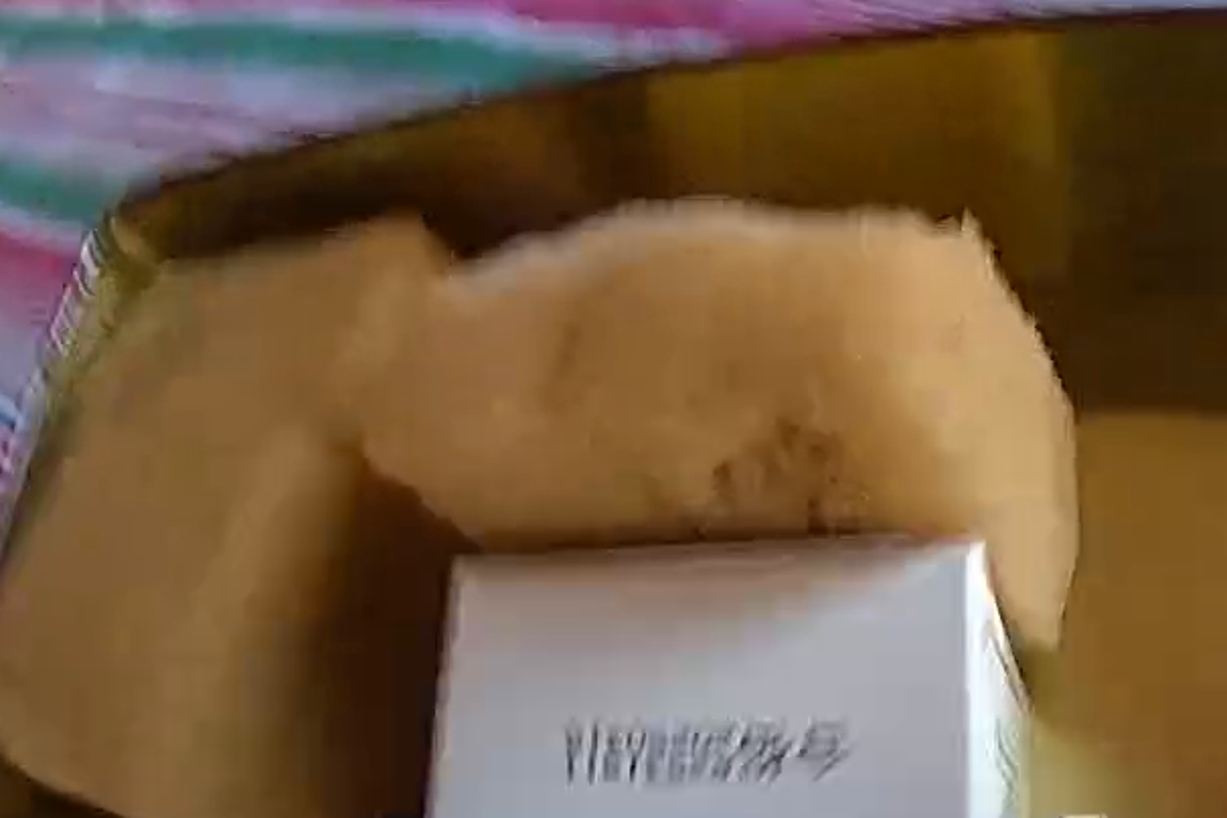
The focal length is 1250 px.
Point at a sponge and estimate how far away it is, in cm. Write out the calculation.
Position in the image: (659, 371)
Endpoints: (704, 536), (765, 210)
Size in the image = sqrt((765 - 704)**2 + (536 - 210)**2) = 332 px
Physical size ~ 2.8 cm
Distance from the camera = focal length * physical size / size in the image = 1250 * 2.8 / 332 = 10.5 cm
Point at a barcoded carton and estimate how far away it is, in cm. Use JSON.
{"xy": [725, 792], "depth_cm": 10.2}
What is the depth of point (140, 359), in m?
0.146
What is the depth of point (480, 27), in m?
0.224
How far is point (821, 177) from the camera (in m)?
0.147
